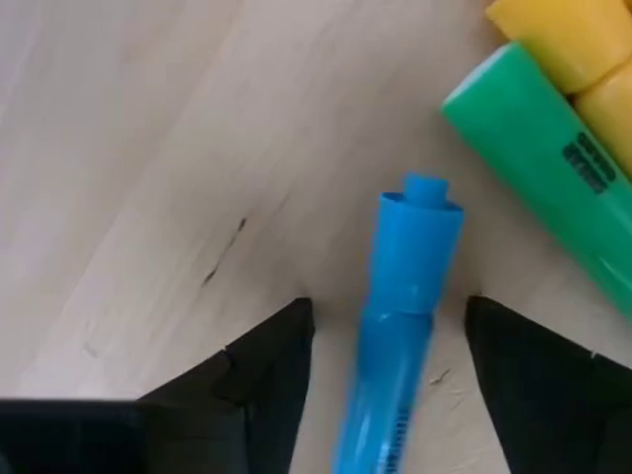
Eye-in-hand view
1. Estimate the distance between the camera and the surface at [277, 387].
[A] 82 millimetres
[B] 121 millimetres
[A]
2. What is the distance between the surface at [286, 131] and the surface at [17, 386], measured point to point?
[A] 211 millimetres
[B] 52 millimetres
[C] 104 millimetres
[C]
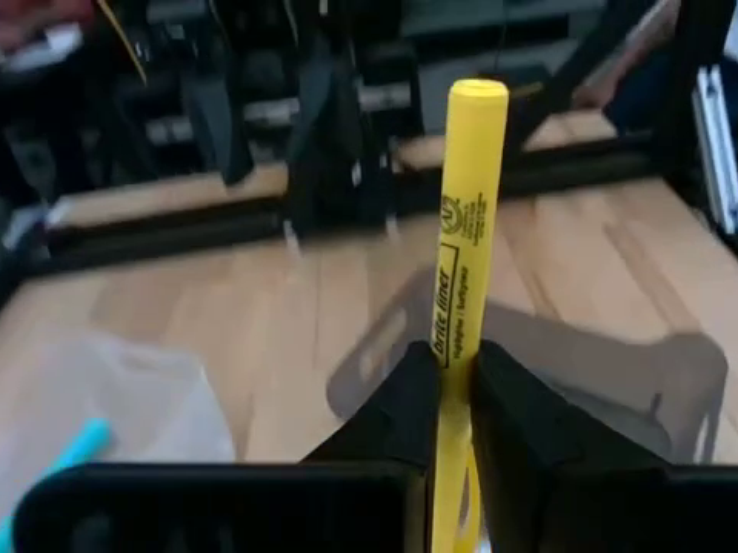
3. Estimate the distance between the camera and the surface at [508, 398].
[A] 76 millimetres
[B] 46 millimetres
[A]
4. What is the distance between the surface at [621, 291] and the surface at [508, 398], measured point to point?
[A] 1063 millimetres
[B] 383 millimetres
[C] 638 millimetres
[B]
